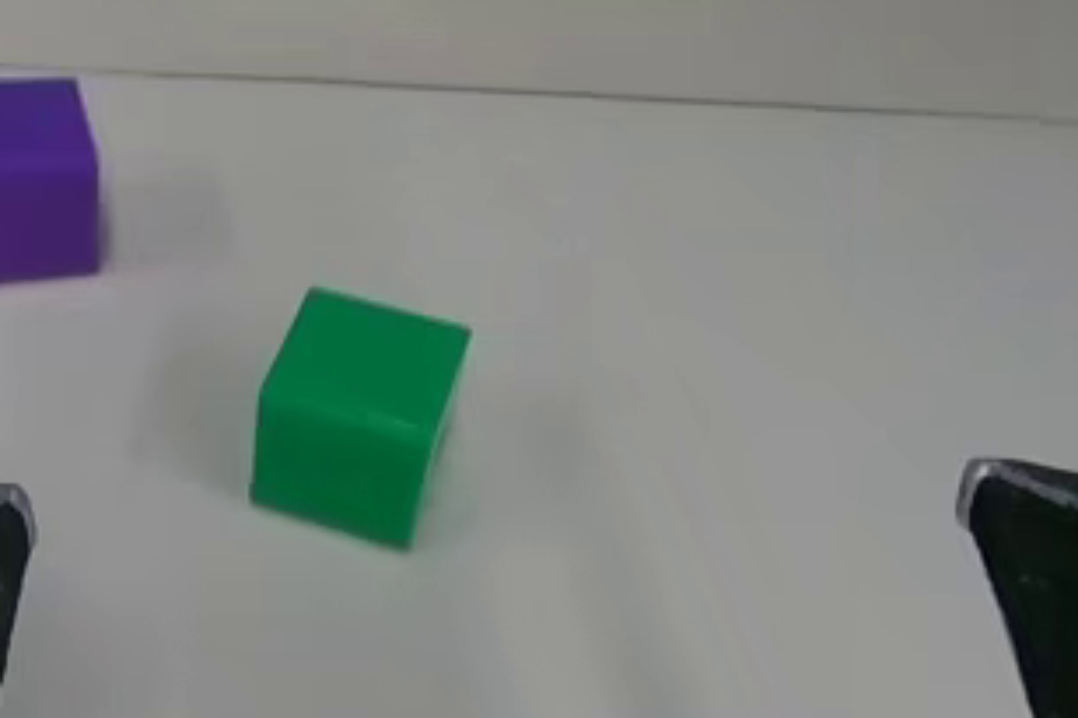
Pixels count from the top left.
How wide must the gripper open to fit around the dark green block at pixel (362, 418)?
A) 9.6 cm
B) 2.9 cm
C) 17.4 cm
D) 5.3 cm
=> B
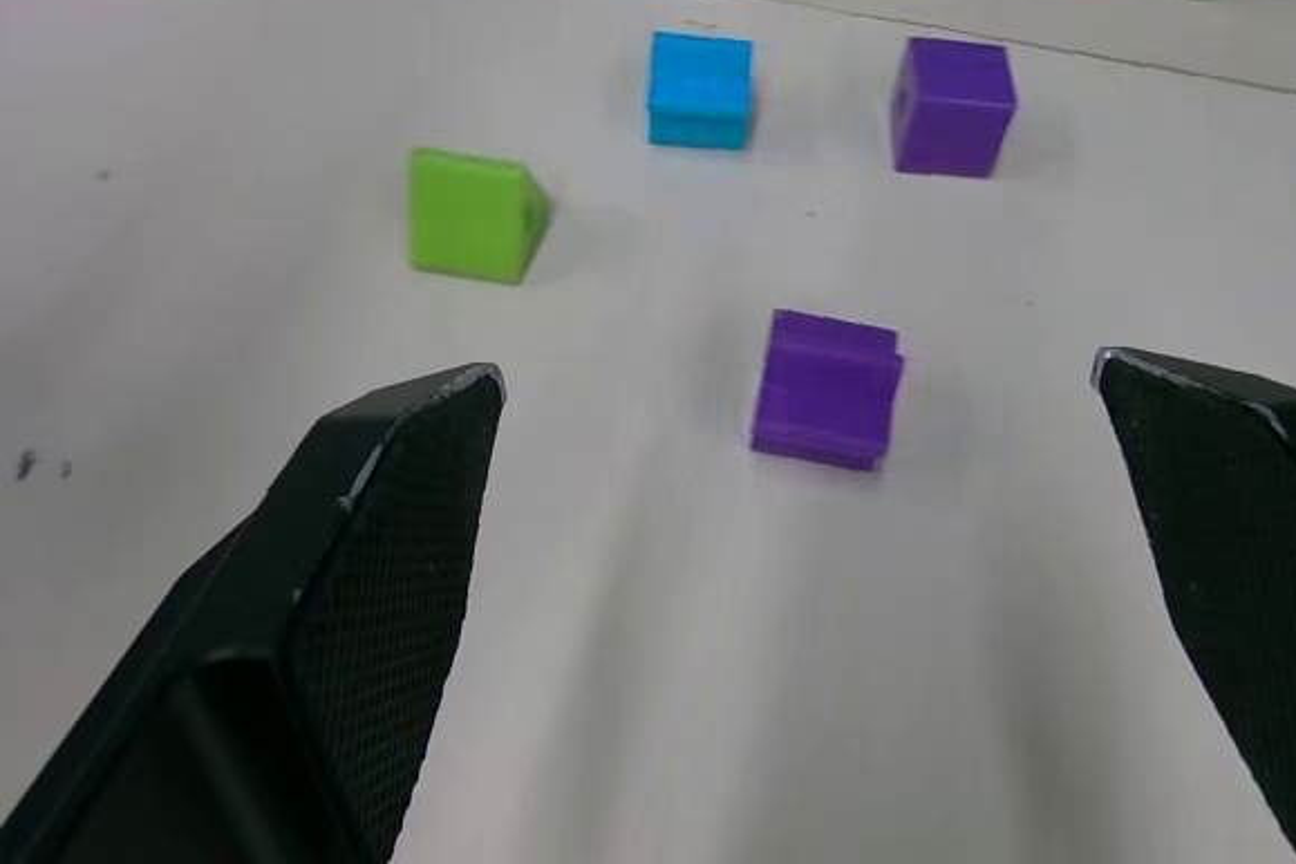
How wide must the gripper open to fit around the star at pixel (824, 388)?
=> 2.8 cm.
